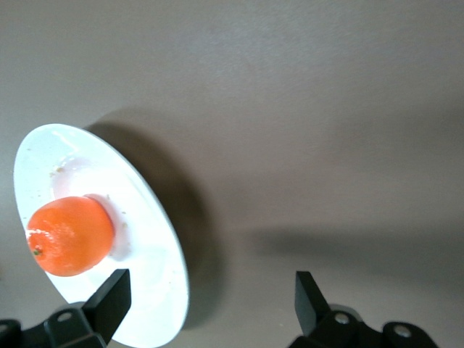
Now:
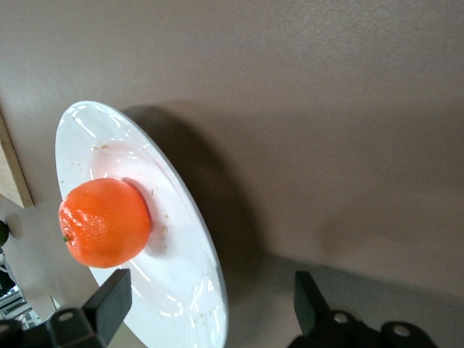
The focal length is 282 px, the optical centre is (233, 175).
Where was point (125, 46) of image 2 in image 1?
[66, 84]
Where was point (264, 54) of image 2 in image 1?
[167, 58]
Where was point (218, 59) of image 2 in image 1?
[138, 72]
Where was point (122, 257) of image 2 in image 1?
[90, 263]
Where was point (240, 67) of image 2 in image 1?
[154, 73]
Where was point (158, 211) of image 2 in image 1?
[117, 215]
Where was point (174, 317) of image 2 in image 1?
[149, 311]
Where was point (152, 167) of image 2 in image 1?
[105, 175]
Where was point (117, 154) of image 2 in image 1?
[72, 175]
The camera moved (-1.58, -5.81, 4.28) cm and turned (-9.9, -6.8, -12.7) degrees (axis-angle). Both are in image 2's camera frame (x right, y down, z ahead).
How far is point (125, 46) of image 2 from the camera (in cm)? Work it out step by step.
Match in image 1: (66, 84)
Lens distortion: small
With the camera's turn undone = (66, 84) rotated by (9.9, 6.8, 12.7) degrees = (126, 1)
Parallax in y = 1 - 46 = -45 px
Pixels from centre = 1 - 175 = -174 px
Depth = (focal length · move down - pixels from centre · move ahead) / parallax = (282 · (-5.81) - (-174) · 4.28) / (-45) = (-1638.42 - (-744.72)) / (-45) = -893.7 / (-45) = 19.9 cm
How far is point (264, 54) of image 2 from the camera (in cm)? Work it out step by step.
Match in image 1: (167, 58)
Lens distortion: small
With the camera's turn undone = (167, 58) rotated by (9.9, 6.8, 12.7) degrees = (232, -11)
Parallax in y = -11 - 54 = -65 px
Pixels from centre = -11 - 175 = -186 px
Depth = (focal length · move down - pixels from centre · move ahead) / parallax = (282 · (-5.81) - (-186) · 4.28) / (-65) = (-1638.42 - (-796.08)) / (-65) = -842.34 / (-65) = 13.0 cm
